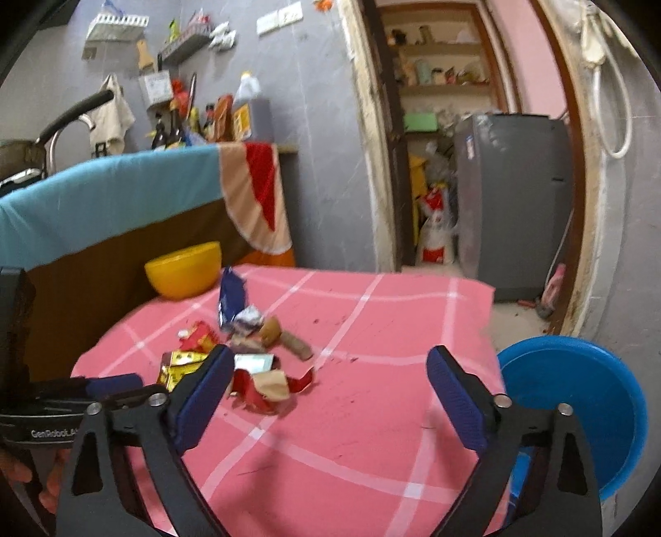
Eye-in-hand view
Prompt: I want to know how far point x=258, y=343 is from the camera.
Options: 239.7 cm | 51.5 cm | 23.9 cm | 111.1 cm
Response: 23.9 cm

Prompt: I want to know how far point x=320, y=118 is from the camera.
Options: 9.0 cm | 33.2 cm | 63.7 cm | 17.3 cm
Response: 63.7 cm

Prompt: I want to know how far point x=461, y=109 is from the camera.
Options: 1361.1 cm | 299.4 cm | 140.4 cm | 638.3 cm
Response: 140.4 cm

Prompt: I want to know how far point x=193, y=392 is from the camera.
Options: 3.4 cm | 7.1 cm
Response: 7.1 cm

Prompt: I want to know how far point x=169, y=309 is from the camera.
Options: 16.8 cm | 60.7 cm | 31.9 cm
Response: 31.9 cm

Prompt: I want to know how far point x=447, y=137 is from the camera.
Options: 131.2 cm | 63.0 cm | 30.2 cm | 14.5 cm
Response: 131.2 cm

